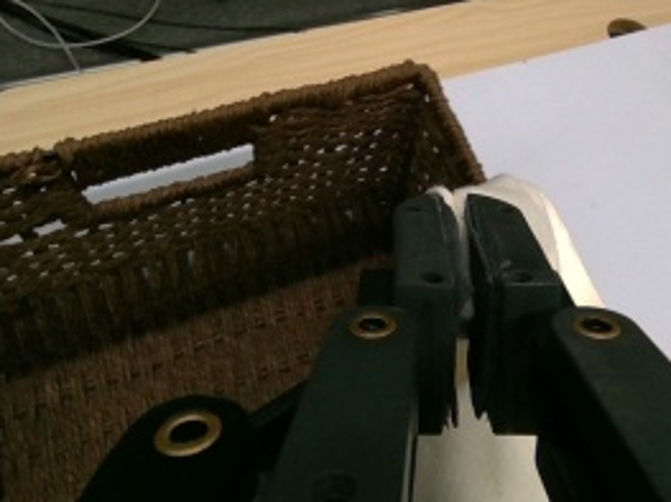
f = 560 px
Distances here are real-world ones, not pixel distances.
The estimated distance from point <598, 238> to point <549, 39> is 8.8 inches.
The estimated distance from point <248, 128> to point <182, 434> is 8.6 inches.
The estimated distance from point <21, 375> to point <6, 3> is 51.0 inches.
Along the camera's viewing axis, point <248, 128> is 10.5 inches out.
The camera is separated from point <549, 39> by 19.3 inches.
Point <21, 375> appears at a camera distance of 12.5 inches.
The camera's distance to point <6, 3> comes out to 51.7 inches.
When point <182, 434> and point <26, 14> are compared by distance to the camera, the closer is point <182, 434>.
